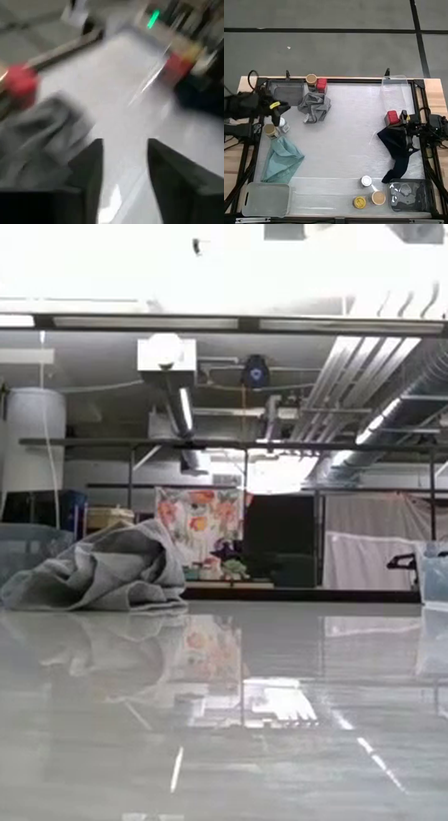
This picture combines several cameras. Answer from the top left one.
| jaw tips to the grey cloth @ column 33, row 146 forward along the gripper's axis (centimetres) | 18.3 |
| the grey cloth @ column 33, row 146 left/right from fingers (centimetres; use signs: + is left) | +13.0 |
